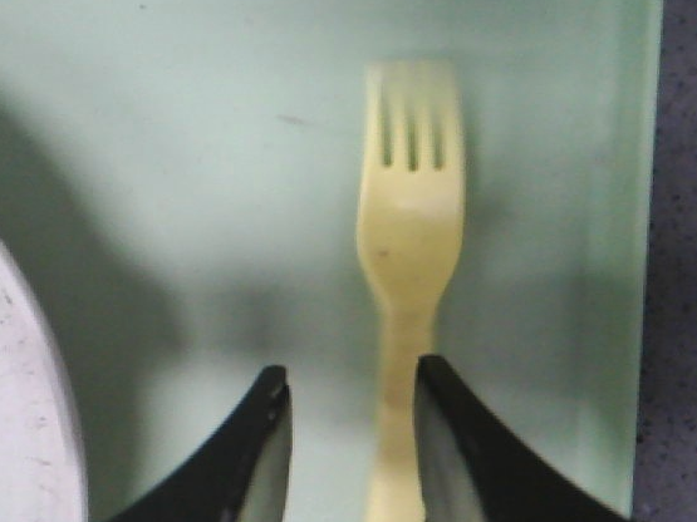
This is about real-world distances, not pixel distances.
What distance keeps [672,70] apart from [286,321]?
117mm

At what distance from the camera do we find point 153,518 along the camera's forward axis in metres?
0.07

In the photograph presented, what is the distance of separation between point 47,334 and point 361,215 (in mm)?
74

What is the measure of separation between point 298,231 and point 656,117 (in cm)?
9.6

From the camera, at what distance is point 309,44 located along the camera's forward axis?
0.15 m

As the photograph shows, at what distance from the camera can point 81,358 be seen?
0.16 metres

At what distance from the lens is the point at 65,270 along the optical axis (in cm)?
15.4

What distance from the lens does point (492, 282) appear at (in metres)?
0.16

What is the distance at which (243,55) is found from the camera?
150mm

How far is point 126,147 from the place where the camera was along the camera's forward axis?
0.15 meters

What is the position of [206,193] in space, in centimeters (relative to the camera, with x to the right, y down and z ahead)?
(-3.5, -1.7, 15.3)

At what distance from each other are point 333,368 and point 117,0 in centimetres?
10.4

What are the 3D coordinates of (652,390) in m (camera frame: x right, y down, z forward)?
(0.079, 0.034, 0.163)

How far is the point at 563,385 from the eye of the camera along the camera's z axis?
160 millimetres

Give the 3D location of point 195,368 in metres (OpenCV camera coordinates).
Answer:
(-0.039, 0.027, 0.157)

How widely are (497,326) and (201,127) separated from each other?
89 mm

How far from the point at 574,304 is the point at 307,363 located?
6.9 centimetres

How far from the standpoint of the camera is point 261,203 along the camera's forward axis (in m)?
0.15
